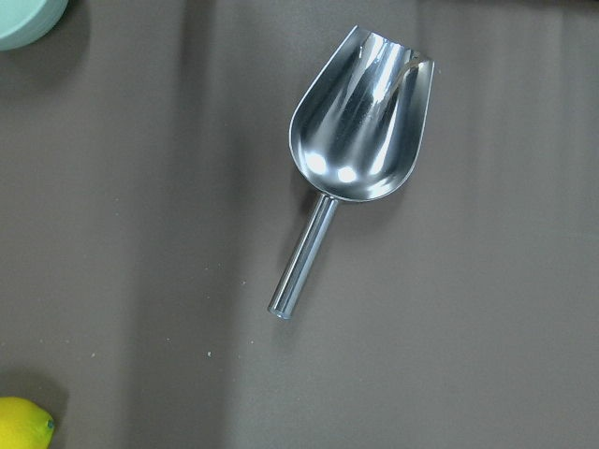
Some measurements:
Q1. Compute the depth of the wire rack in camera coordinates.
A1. I can't spot any wire rack.

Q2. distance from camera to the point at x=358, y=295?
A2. I'd estimate 36.2 cm.

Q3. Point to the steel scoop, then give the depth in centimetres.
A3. x=359, y=131, 33.6 cm

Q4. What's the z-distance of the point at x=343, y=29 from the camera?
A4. I'd say 36.1 cm.

